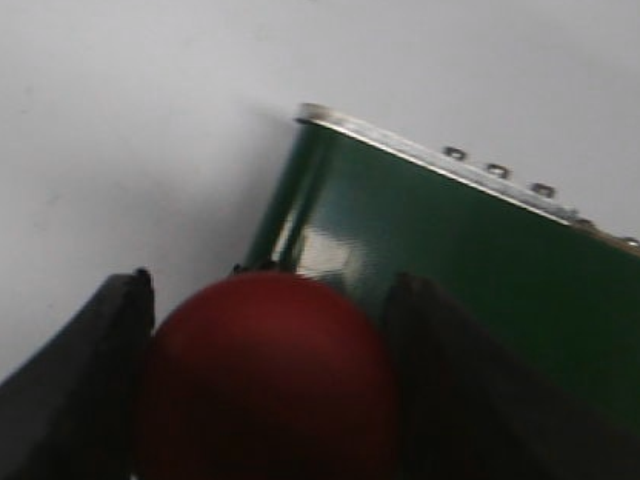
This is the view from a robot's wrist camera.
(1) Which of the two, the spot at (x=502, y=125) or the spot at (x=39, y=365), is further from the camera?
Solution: the spot at (x=502, y=125)
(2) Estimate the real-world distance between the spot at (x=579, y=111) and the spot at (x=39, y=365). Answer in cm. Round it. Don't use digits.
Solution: twenty-five centimetres
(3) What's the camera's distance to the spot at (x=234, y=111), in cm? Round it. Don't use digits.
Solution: twenty-six centimetres
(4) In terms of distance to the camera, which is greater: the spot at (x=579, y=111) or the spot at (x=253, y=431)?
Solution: the spot at (x=579, y=111)
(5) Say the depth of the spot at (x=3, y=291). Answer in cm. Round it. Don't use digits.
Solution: twenty-five centimetres
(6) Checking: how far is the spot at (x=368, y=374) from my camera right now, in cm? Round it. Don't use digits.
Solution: eleven centimetres
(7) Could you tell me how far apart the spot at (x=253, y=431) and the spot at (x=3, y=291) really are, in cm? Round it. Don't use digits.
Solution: seventeen centimetres
